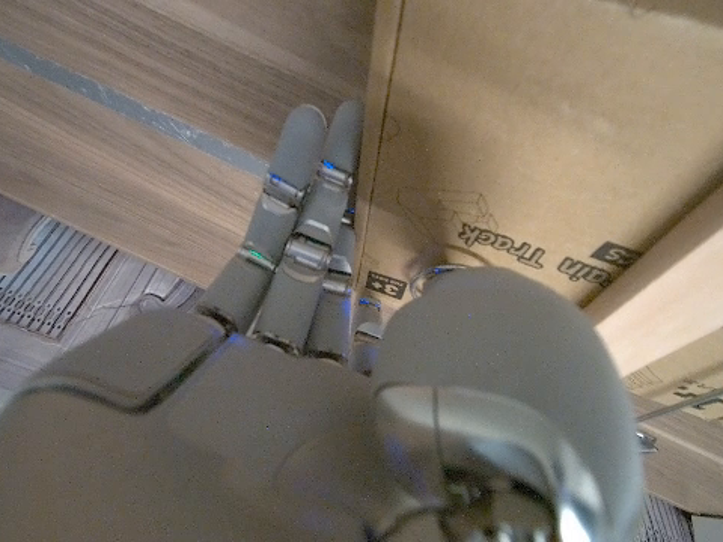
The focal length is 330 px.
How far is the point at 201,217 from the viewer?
0.26 metres

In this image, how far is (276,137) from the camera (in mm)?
183

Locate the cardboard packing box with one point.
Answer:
[568,136]

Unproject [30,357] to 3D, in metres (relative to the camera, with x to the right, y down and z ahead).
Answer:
(-0.414, 0.100, 0.398)

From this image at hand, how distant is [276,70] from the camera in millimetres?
156

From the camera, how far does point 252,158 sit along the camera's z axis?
0.20 metres

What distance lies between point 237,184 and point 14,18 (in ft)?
0.46

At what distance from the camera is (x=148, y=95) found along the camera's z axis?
189mm

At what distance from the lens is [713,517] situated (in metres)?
0.34

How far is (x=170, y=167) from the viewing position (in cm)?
22.7

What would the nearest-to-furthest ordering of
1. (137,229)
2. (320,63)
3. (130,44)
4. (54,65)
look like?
(320,63) → (130,44) → (54,65) → (137,229)

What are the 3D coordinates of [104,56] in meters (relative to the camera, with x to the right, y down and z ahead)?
(-0.141, -0.108, 0.181)

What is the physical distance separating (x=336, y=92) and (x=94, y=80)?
154 mm

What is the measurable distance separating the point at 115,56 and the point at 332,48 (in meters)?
0.13

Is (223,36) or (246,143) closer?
(223,36)

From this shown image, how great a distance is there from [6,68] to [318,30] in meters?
0.22

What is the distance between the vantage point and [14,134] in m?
0.26

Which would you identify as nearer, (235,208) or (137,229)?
(235,208)
